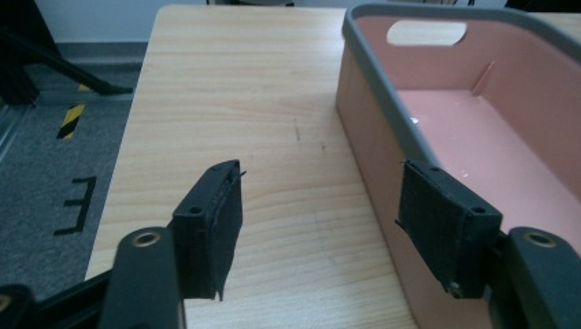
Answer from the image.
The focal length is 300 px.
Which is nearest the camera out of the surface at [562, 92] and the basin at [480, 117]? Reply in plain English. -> Of the surface at [562, 92] and the basin at [480, 117], the shallower in depth is the surface at [562, 92].
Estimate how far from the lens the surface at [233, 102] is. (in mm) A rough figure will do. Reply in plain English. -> The camera's distance to the surface at [233, 102] comes out to 295 millimetres.
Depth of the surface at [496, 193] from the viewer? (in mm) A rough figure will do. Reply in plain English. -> The z-distance from the camera to the surface at [496, 193] is 242 millimetres.
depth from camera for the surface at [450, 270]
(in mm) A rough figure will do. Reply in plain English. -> From the viewpoint of this photo, the surface at [450, 270] is 75 millimetres away.
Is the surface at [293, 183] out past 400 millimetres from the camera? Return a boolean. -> False
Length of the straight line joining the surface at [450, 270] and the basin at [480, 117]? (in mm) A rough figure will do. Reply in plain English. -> A string stretched from the surface at [450, 270] to the basin at [480, 117] would measure 290 millimetres.
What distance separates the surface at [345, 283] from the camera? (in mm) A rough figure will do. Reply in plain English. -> The camera's distance to the surface at [345, 283] comes out to 187 millimetres.
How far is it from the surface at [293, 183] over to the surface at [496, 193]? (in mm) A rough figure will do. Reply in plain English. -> The 3D distance between the surface at [293, 183] and the surface at [496, 193] comes to 167 millimetres.
